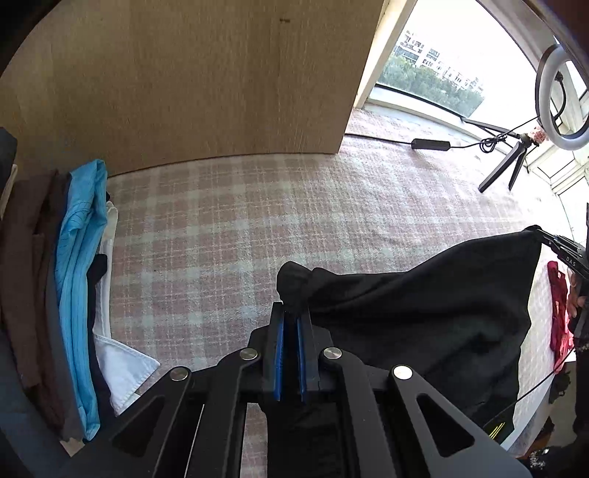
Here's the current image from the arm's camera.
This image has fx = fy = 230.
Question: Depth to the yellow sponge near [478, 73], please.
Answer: No yellow sponge in this image

Question: Camera-to-pixel [423, 295] range?
Answer: 173 millimeters

Question: depth from camera for pixel [303, 296]
Answer: 168 millimeters

Question: Work out how far the black garment near [423, 316] is from the camera's viewpoint.
Answer: 173 millimeters

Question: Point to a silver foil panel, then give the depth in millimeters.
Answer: Not in frame

Question: Locate the wooden panel and estimate the distance from the camera (millimeters).
Answer: [184, 81], 144 millimeters

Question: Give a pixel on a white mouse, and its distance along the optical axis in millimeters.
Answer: No white mouse visible

